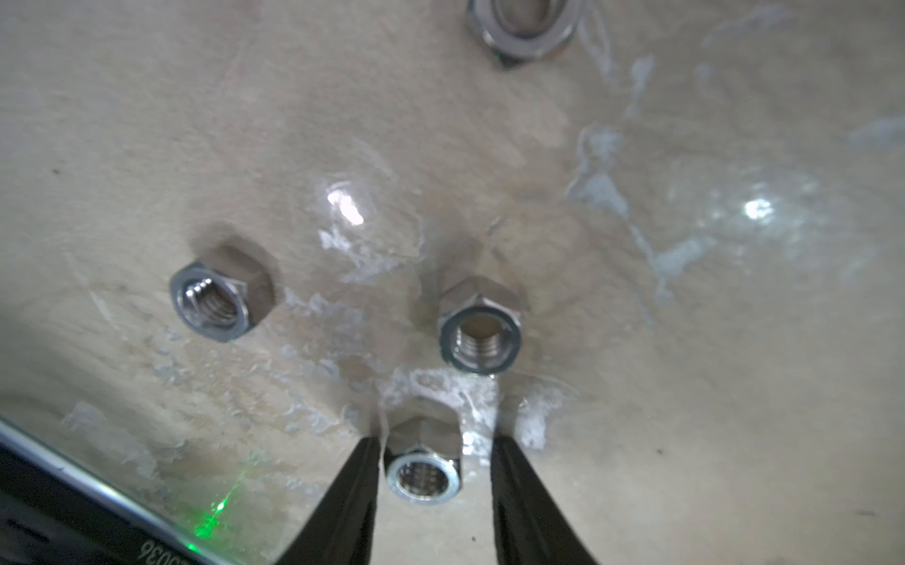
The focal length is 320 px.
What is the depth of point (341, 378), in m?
0.084
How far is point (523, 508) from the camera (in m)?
0.072
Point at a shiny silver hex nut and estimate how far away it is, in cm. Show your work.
Position in the image: (422, 452)
Opposite edges: (422, 503), (423, 416)
Span in the image = √((423 - 422)² + (503 - 416)²) = 87 px
Real span ≈ 2.2 cm
Depth = focal length × real span / span in the image = 320 × 2.2 / 87 = 8.1 cm
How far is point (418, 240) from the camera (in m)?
0.066
